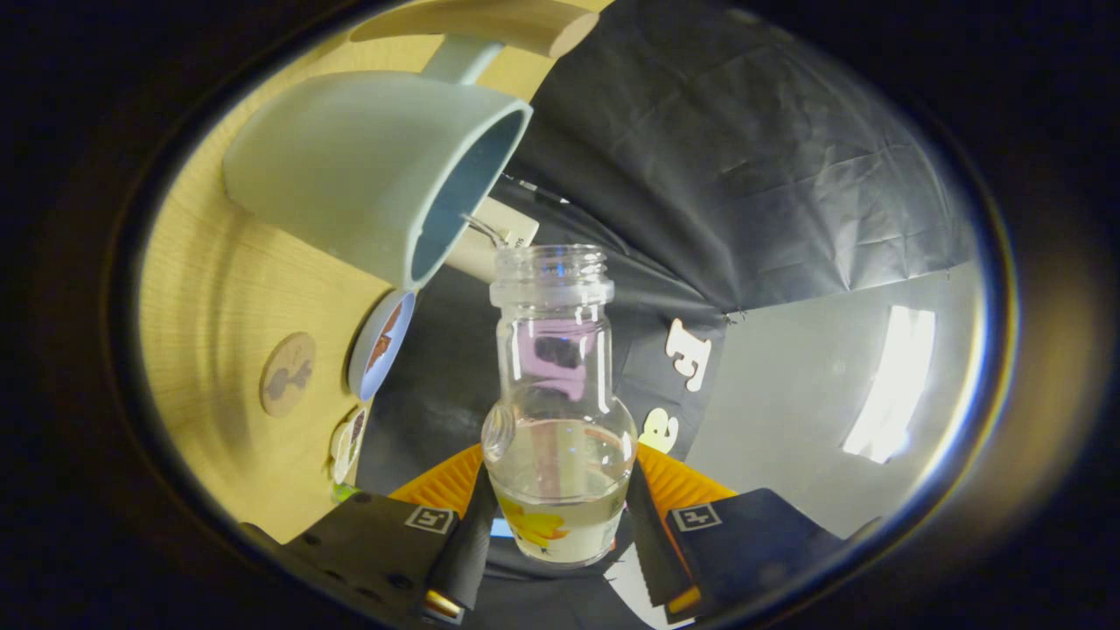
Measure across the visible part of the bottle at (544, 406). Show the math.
True size ≈ 4.9 cm
Opposite edges: (493, 406), (624, 406)
Size in pixels = 624 - 493 = 131 px
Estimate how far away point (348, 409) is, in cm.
34.0
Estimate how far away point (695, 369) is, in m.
1.30
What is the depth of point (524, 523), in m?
0.09
